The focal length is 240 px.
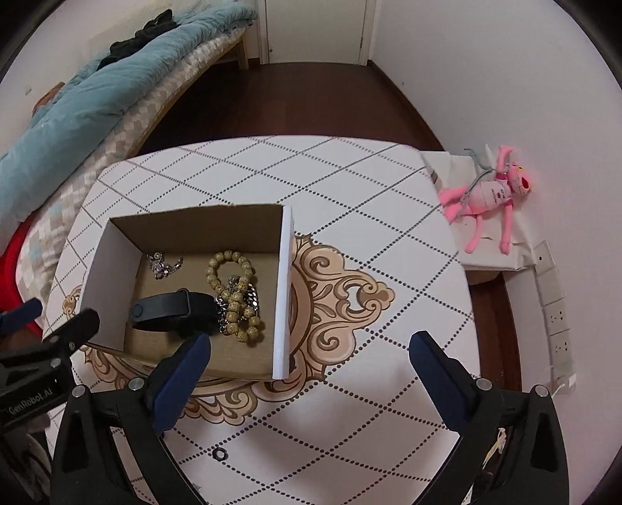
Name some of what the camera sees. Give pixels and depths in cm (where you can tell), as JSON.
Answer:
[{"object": "open cardboard box", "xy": [117, 249], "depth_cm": 17.9}, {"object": "black wristband", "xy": [171, 309], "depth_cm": 15.3}, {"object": "silver link bracelet", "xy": [249, 297]}, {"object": "wooden bead bracelet", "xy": [233, 280]}, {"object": "silver chain", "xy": [161, 266]}, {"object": "pink plush toy", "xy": [490, 194], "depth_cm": 51.8}]

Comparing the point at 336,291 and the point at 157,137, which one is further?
the point at 157,137

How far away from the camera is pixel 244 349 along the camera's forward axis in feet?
0.62

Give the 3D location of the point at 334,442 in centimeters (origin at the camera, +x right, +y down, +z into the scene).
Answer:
(2.1, 14.8, 15.7)

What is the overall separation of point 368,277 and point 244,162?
212mm

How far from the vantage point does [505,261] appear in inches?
20.03

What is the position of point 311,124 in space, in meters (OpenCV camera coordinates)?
(0.015, -0.690, 1.043)

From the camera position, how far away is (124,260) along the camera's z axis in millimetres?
191

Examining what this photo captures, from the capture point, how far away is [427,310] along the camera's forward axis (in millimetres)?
208

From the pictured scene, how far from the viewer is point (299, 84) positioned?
1.28m

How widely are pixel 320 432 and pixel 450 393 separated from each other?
14.0 cm

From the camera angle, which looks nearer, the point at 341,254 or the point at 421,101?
the point at 341,254

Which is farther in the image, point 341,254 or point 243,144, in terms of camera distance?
point 243,144

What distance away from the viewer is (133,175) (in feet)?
0.94

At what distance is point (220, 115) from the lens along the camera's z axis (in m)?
1.10

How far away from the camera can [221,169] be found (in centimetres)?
28.1

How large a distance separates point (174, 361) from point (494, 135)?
37.64 inches

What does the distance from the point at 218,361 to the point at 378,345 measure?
13.8 cm
